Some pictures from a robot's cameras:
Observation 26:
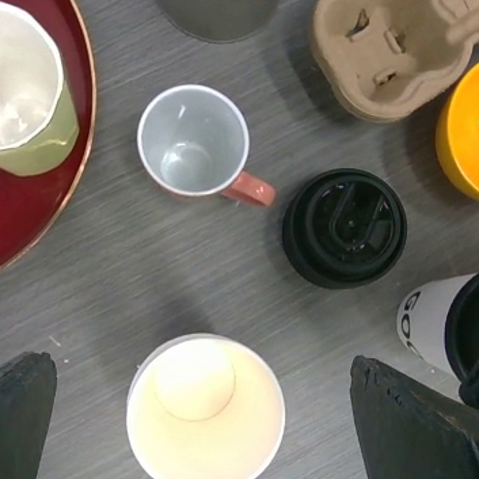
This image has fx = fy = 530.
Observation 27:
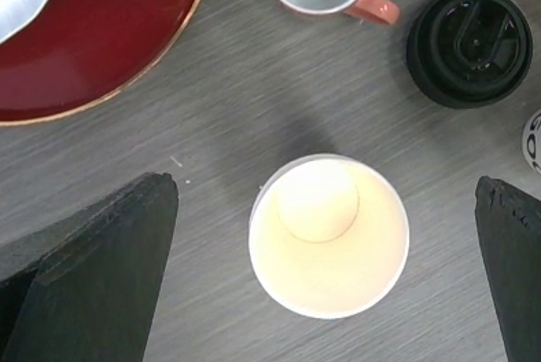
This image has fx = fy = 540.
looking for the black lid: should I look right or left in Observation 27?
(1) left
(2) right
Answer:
2
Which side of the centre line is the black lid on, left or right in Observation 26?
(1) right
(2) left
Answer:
1
